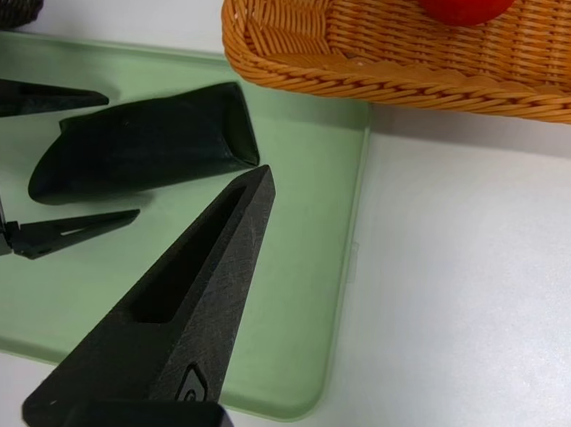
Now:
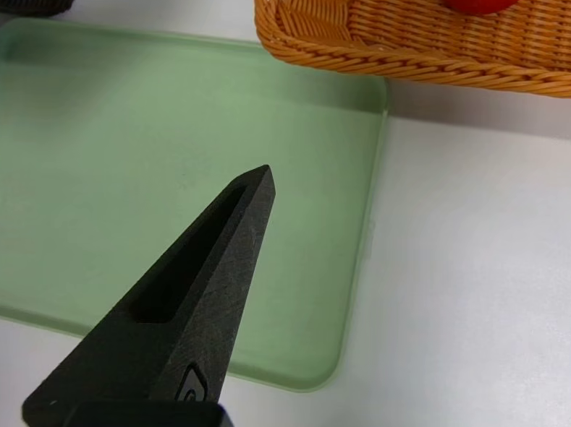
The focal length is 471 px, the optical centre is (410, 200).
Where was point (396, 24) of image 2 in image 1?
[378, 35]
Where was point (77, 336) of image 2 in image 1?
[55, 363]
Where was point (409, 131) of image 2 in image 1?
[393, 148]
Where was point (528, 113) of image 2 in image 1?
[518, 128]
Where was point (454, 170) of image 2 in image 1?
[440, 189]
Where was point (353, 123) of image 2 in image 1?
[334, 140]
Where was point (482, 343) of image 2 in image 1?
[471, 370]
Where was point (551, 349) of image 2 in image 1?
[543, 376]
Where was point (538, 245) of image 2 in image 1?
[528, 267]
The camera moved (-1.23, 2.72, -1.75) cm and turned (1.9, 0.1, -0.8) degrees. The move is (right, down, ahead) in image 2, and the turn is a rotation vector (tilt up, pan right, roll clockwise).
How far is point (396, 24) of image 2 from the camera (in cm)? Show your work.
Same point in image 1: (378, 35)
Lens distortion: small
With the camera's turn undone = (378, 35) rotated by (-1.9, -0.1, 0.8) degrees = (380, 52)
Parallax in y = 52 − 24 = 28 px
Pixels from centre = 52 − 200 = -148 px
Depth = (focal length × move down − pixels from centre × move ahead) ÷ parallax = (471 × 2.72 − (-148) × (-1.75)) ÷ 28 = (1281.12 − 259) ÷ 28 = 1022.12 ÷ 28 = 36.5 cm
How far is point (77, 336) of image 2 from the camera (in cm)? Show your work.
Same point in image 1: (55, 363)
Lens distortion: small
With the camera's turn undone = (55, 363) rotated by (-1.9, -0.1, 0.8) degrees = (47, 376)
Parallax in y = 376 − 336 = 40 px
Pixels from centre = 376 − 200 = 176 px
Depth = (focal length × move down − pixels from centre × move ahead) ÷ parallax = (471 × 2.72 − 176 × (-1.75)) ÷ 40 = (1281.12 − (-308)) ÷ 40 = 1589.12 ÷ 40 = 39.7 cm
